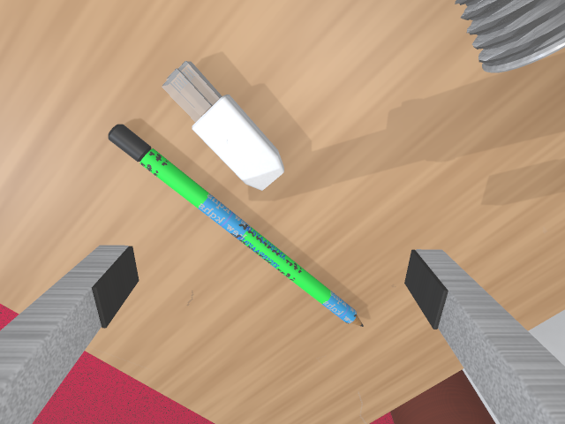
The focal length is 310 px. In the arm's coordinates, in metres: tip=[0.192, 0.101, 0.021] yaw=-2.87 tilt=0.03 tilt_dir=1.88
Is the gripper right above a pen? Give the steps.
Pen: pixel (229, 220)
Where the gripper would land: (274, 213)
Offset right in the image ~ -0.019 m
Offset up in the image ~ 0.000 m
Image right, in the arm's axes = (cos(yaw), sin(yaw)) = (cos(-2.87), sin(-2.87)) = (-0.963, -0.268)
Image up, in the arm's axes = (-sin(yaw), cos(yaw)) = (0.268, -0.963)
Move = offset right * image right + offset up * image up = -0.019 * (-0.963, -0.268) + 0.000 * (0.268, -0.963) = (0.018, 0.005) m
New position = tip + move = (0.192, 0.101) + (0.018, 0.005) = (0.210, 0.106) m
Length of the move = sqrt(0.018**2 + 0.005**2) = 0.019 m
Lined up (within 0.02 m)? 0.019 < 0.02, so yes
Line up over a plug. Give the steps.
Plug: pixel (225, 127)
Where the gripper would land: (274, 213)
Offset right in the image ~ -0.017 m
Offset up in the image ~ 0.036 m
Image right, in the arm's axes = (cos(yaw), sin(yaw)) = (cos(-2.87), sin(-2.87)) = (-0.963, -0.268)
Image up, in the arm's axes = (-sin(yaw), cos(yaw)) = (0.268, -0.963)
Move = offset right * image right + offset up * image up = -0.017 * (-0.963, -0.268) + 0.036 * (0.268, -0.963) = (0.026, -0.030) m
New position = tip + move = (0.192, 0.101) + (0.026, -0.030) = (0.218, 0.071) m
Length of the move = sqrt(0.026**2 + (-0.030)**2) = 0.040 m
Already lined up (within 0.02 m)? 0.040 >= 0.02, so no
